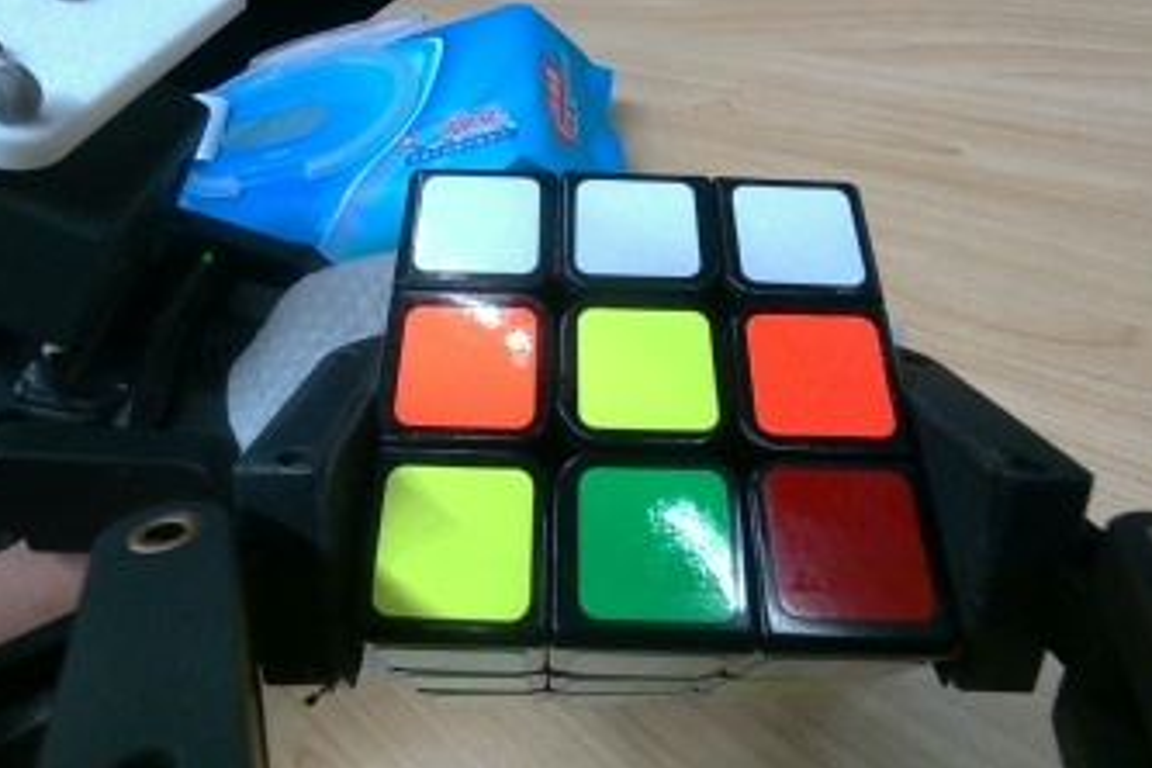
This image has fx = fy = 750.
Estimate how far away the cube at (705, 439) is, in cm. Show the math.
Physical size ≈ 5.7 cm
Opposite edges: (383, 430), (916, 446)
Size in pixels = √((916 - 383)² + (446 - 430)²) = 533 px
Distance = focal length · physical size / size in pixels = 750 · 5.7 / 533 = 8.0 cm
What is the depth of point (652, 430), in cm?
8.1
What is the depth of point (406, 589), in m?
0.073
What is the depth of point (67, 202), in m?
0.101
